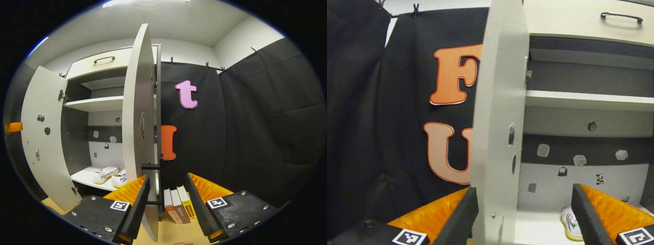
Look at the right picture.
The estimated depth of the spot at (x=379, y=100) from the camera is 0.892 m.
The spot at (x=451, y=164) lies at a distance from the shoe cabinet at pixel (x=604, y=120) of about 0.677 m.
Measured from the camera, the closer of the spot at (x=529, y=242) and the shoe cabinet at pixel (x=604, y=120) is the spot at (x=529, y=242).
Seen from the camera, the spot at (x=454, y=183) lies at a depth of 0.888 m.
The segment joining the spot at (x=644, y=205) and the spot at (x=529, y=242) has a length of 0.490 m.
